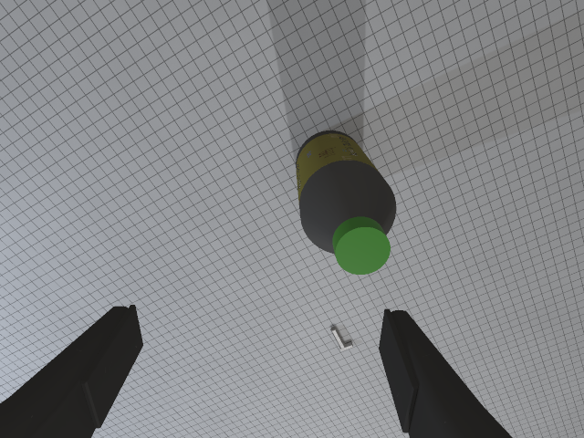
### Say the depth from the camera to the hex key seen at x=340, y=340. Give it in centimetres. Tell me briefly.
Around 43.2 cm.

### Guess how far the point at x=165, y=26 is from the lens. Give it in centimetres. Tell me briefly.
It's roughly 29.4 cm from the lens.

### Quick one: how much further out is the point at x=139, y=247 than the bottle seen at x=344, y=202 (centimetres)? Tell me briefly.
The gap is 16.8 cm.

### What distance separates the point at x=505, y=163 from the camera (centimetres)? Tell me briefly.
Maybe 34.9 cm.

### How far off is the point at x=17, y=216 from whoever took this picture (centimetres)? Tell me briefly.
Around 36.4 cm.

